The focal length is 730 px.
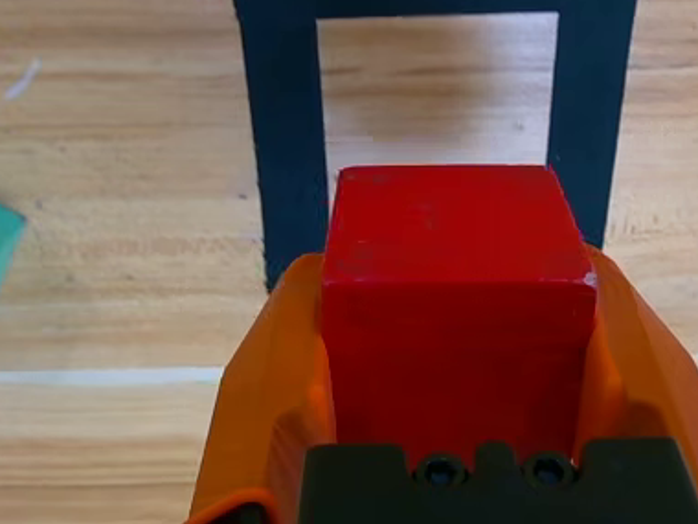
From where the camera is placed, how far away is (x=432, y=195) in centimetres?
12.6

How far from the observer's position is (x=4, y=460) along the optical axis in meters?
0.264

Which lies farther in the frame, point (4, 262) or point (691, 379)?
point (4, 262)

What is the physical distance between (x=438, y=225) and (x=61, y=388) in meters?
0.175

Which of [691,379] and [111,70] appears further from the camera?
[111,70]

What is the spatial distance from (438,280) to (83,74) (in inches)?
5.17

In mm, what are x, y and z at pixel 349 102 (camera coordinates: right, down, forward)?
(0, -43, 195)

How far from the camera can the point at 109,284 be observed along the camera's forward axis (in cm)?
22.6

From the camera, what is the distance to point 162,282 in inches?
8.89

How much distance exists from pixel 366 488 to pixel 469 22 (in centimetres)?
14.0

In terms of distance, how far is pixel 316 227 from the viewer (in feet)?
0.703

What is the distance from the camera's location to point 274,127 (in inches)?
7.86

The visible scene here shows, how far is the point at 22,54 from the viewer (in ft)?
0.632

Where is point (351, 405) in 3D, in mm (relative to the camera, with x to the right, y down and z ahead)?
(1, 23, 120)

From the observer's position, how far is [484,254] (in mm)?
112

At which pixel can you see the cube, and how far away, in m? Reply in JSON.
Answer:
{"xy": [456, 295], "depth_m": 0.108}

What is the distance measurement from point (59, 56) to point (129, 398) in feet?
0.374

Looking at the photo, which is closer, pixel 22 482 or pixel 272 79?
pixel 272 79
